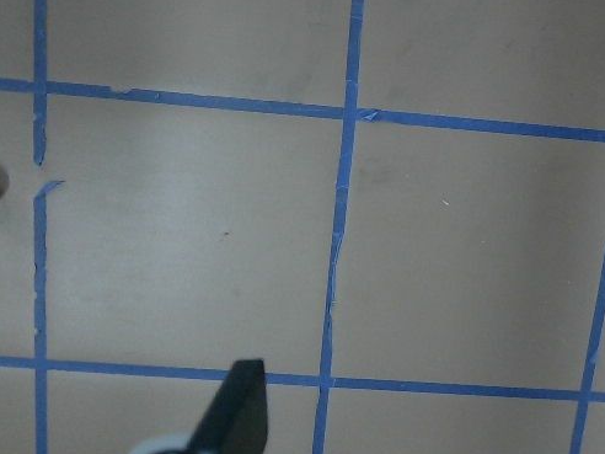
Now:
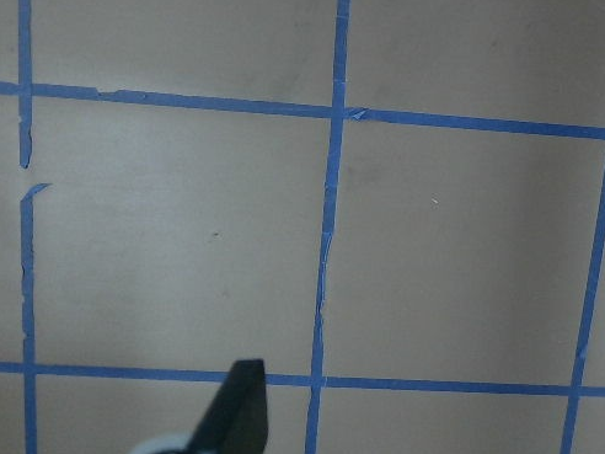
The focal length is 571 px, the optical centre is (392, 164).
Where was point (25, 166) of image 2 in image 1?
[38, 163]
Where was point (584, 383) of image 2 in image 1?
[594, 388]
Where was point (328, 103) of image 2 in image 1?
[341, 104]
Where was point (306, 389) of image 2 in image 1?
[315, 389]
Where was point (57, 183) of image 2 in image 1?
[70, 181]
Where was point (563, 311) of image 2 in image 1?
[574, 316]
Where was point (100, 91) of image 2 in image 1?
[113, 90]
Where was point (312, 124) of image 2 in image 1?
[325, 125]
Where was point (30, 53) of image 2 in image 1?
[44, 51]
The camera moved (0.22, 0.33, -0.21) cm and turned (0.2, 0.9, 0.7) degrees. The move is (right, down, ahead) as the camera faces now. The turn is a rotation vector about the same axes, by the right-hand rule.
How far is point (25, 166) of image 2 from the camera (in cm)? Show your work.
In image 1: (38, 163)
Lens distortion: small
Without the rotation = (38, 163) rotated by (-0.2, -0.9, -0.7) degrees = (25, 169)
Parallax in y = 169 - 166 = 3 px, too small to triangulate
Estimated depth: about 45.4 cm
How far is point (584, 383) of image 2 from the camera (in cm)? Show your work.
In image 1: (594, 388)
Lens distortion: small
Without the rotation = (594, 388) rotated by (-0.2, -0.9, -0.7) degrees = (587, 387)
Parallax in y = 387 - 383 = 4 px, too small to triangulate
Estimated depth: about 52.3 cm
